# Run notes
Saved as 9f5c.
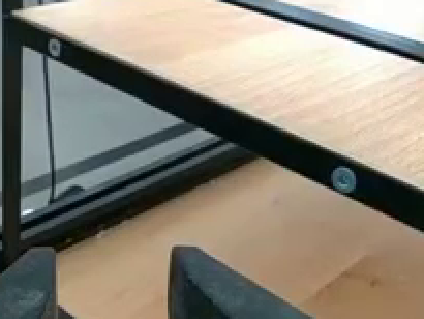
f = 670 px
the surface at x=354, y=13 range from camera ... 34.2 centimetres.
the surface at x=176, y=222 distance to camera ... 41.9 centimetres.
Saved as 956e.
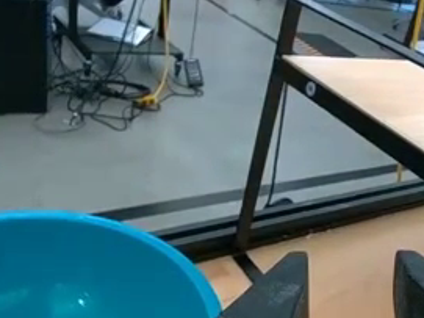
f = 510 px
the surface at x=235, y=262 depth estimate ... 35.3 centimetres.
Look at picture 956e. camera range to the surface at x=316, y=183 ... 209.1 centimetres.
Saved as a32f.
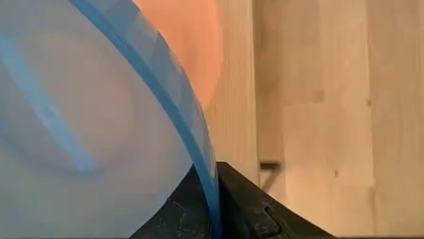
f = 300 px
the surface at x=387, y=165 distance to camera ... 33.8 centimetres.
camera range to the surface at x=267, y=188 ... 37.7 centimetres.
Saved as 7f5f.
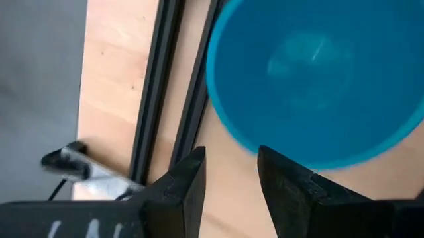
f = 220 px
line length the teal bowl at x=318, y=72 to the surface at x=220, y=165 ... 15.0 centimetres.
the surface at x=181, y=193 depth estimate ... 6.2 centimetres.
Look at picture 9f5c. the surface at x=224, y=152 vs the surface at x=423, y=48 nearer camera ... The surface at x=423, y=48.
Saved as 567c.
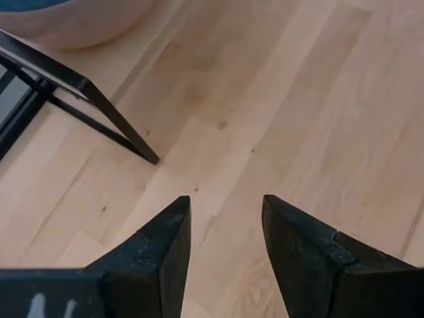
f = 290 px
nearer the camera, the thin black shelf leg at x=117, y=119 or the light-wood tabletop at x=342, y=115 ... The thin black shelf leg.
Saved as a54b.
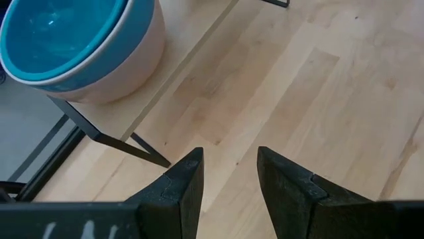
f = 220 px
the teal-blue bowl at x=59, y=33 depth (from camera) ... 23.2 centimetres.
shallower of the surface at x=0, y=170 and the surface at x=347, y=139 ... The surface at x=347, y=139.
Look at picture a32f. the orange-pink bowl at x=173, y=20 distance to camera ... 25.1 centimetres.
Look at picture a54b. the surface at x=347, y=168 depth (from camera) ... 31.5 centimetres.
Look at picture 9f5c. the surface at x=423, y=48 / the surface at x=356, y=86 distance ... 6.8 centimetres.
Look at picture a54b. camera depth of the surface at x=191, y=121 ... 40.2 centimetres.
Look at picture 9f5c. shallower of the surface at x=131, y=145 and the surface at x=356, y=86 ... The surface at x=356, y=86.
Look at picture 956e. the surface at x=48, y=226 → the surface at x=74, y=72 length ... 241.4 centimetres.
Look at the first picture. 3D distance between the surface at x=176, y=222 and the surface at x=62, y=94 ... 220.7 centimetres.
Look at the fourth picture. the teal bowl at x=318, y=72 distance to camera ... 20.8 centimetres.
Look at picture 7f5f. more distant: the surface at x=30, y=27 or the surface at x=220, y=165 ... The surface at x=30, y=27.
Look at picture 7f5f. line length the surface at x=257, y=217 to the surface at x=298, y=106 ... 14.9 centimetres.
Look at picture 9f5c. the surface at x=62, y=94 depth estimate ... 253.6 centimetres.
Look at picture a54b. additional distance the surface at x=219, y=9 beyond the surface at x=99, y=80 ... 8.8 centimetres.
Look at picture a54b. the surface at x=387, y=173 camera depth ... 30.2 centimetres.
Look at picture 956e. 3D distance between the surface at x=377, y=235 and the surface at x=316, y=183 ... 171.7 centimetres.
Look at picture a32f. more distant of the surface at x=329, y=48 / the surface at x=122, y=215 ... The surface at x=329, y=48.
